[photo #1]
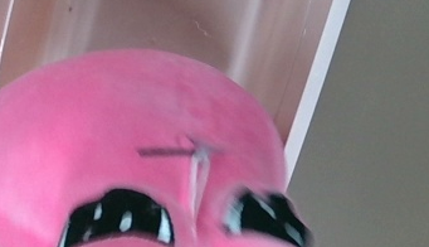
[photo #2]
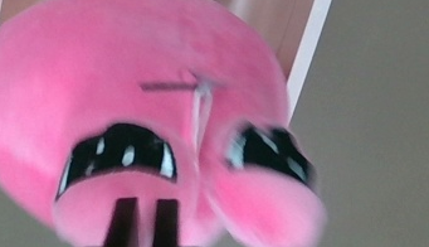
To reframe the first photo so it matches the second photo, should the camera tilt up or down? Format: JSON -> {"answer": "down"}
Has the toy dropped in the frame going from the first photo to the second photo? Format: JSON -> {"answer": "no"}
